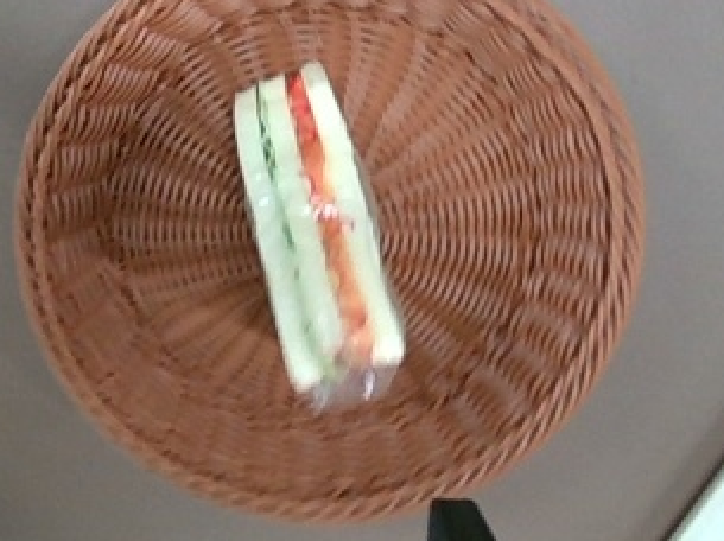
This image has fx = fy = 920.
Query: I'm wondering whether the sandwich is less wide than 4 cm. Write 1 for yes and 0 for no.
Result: 0
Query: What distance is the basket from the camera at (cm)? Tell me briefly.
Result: Maybe 48 cm.
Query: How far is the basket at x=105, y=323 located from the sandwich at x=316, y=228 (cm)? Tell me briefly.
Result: About 14 cm apart.
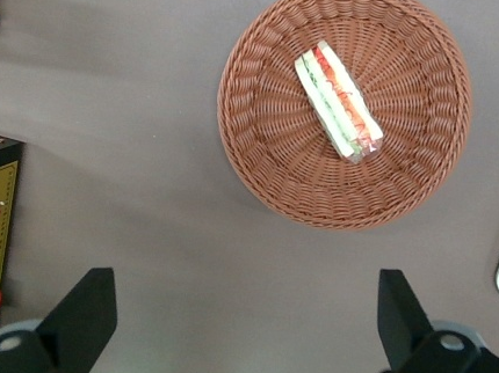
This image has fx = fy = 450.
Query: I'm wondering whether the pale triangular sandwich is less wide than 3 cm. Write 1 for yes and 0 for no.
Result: 0
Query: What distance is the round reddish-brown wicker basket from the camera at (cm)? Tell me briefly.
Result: Maybe 57 cm.
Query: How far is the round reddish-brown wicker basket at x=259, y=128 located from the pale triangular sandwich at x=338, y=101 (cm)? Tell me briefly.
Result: About 13 cm apart.
